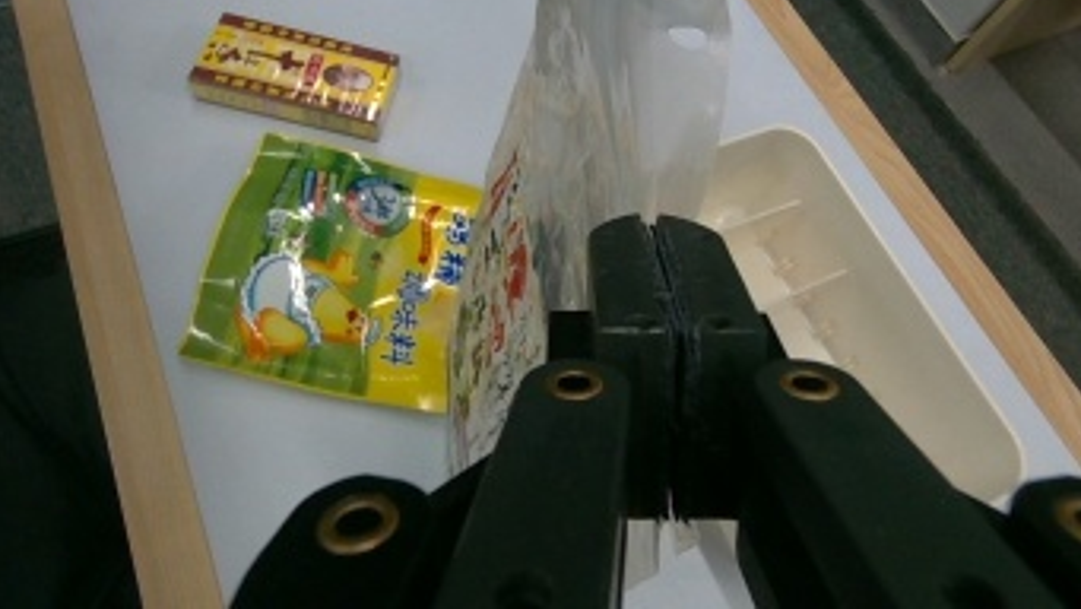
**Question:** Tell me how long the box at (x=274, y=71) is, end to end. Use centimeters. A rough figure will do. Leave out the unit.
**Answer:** 12

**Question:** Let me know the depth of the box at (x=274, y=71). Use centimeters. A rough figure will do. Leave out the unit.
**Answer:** 44

